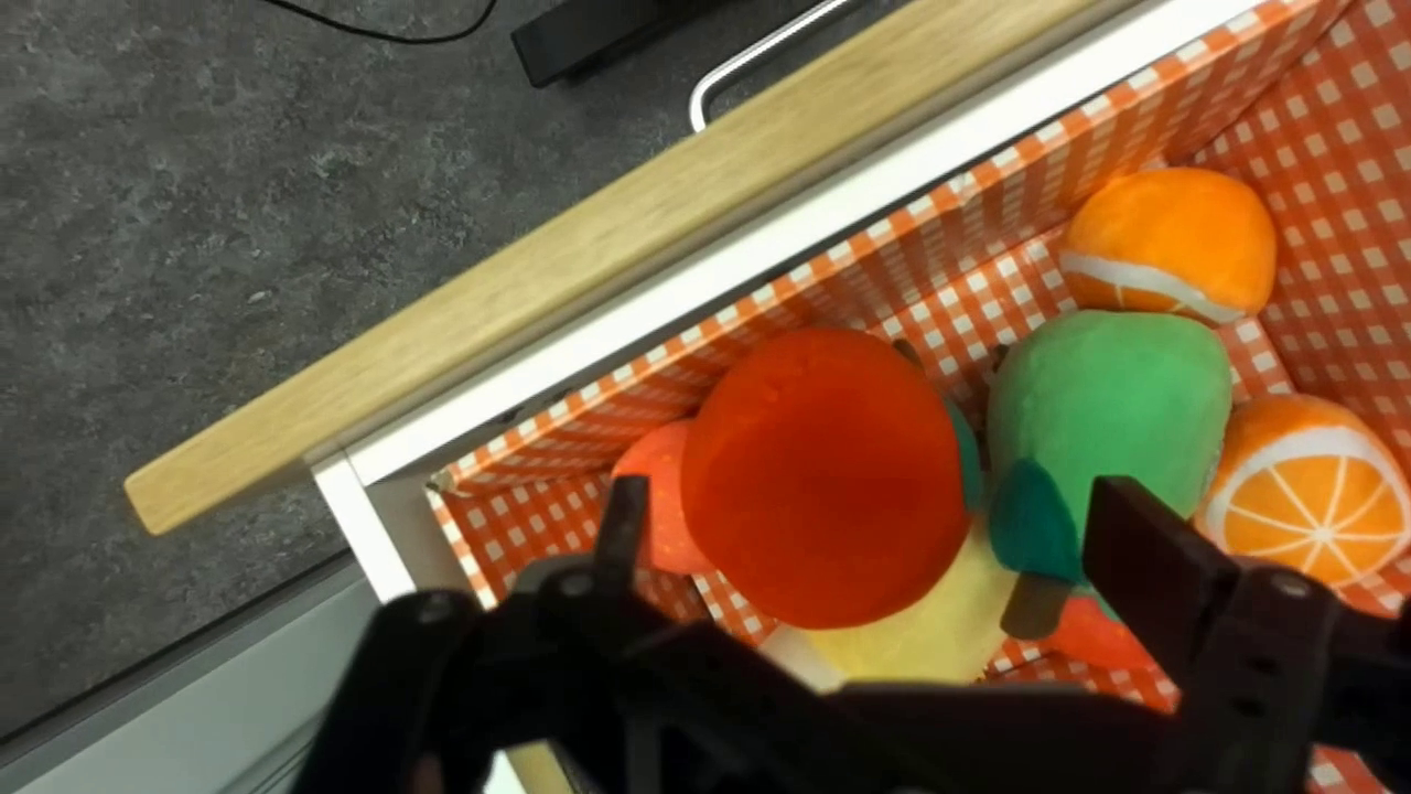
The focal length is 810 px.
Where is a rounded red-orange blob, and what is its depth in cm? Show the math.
Pixel: (820, 467)
Endpoints: (727, 372), (930, 587)
Apparent size = √((930 - 727)² + (587 - 372)²) = 296 px
Real size ≈ 7.7 cm
Depth = focal length × real size / apparent size = 810 × 7.7 / 296 = 21.1 cm
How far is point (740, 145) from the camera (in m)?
0.166
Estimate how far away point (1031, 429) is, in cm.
22.4
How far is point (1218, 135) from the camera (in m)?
0.234
